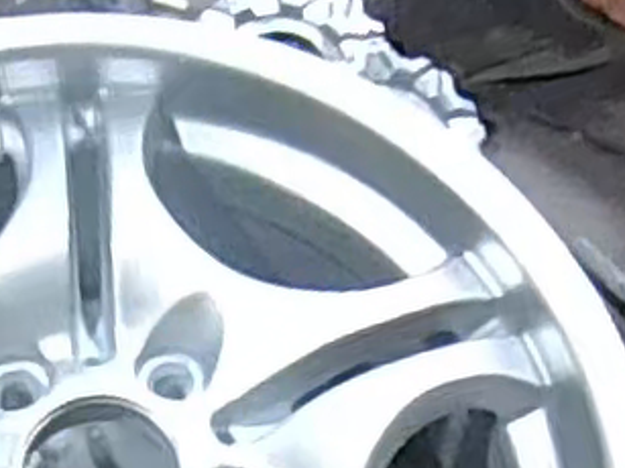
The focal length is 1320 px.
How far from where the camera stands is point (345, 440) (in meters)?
0.57

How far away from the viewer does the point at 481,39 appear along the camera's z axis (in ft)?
3.27

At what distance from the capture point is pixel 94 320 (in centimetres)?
61.9

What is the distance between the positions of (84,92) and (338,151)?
0.442 feet

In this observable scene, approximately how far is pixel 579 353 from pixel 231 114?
0.705 feet

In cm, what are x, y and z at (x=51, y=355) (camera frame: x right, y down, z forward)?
(-11.7, 5.4, 59.6)

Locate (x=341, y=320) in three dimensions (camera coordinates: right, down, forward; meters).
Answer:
(0.013, 0.040, 0.620)

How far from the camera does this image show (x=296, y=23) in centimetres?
93.0

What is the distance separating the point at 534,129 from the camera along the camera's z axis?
95.2 cm

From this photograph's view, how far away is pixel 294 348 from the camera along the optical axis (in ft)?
2.00

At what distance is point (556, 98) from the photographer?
96.9cm

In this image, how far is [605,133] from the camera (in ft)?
3.14

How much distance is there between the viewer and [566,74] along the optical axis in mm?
982

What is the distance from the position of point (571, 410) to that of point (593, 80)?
434mm

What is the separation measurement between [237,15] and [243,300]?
0.37 metres

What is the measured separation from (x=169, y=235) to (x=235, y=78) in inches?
4.21

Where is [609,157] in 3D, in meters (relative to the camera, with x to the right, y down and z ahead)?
(0.212, -0.055, 0.948)

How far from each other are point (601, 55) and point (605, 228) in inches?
5.95
